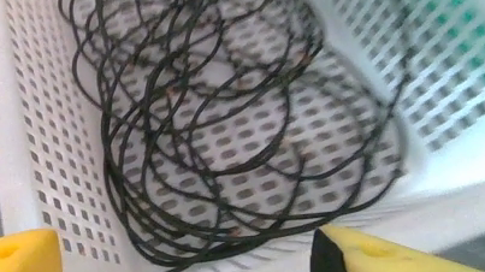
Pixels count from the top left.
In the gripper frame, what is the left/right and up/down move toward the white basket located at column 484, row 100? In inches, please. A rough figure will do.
right by 6 and down by 2
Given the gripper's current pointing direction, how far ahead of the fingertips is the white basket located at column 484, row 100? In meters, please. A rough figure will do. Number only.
0.15
